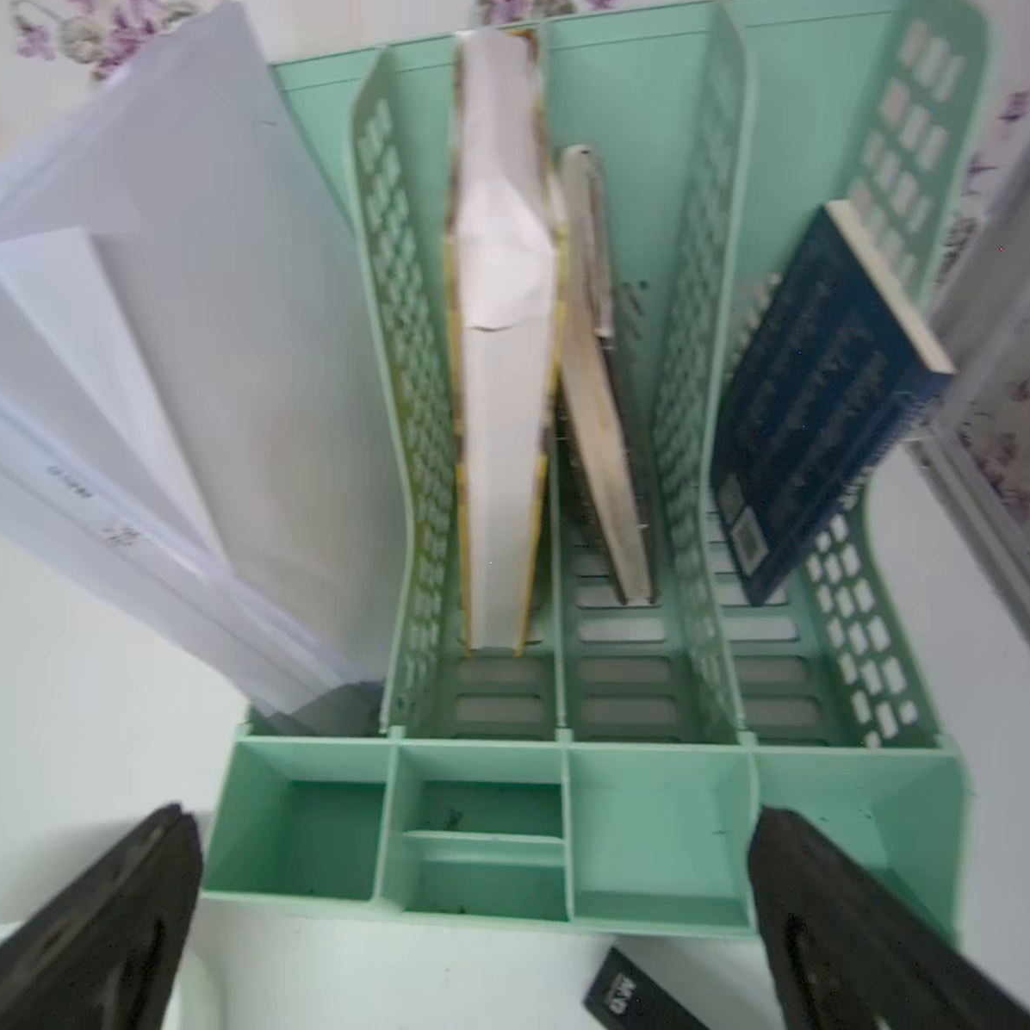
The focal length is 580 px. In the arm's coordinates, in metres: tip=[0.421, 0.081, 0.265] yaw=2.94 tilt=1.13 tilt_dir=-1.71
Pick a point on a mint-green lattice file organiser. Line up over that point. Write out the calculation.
Mint-green lattice file organiser: at (883, 802)
Where the gripper would land: (532, 949)
Error right in the picture ≈ 0.176 m
Error up in the picture ≈ 0.052 m
Picture right, in the arm's axes = (cos(yaw), sin(yaw)) = (cos(2.94), sin(2.94)) = (-0.980, 0.200)
Picture up, in the arm's axes = (-sin(yaw), cos(yaw)) = (-0.200, -0.980)
Move = error right * picture right + error up * picture up = 0.176 * (-0.980, 0.200) + 0.052 * (-0.200, -0.980) = (-0.183, -0.016) m
New position = tip + move = (0.421, 0.081) + (-0.183, -0.016) = (0.238, 0.065) m
Distance to move = sqrt((-0.183)^2 + (-0.016)^2) = 0.184 m
Lined up before the move (within 0.02 m)? 0.184 >= 0.02, so no
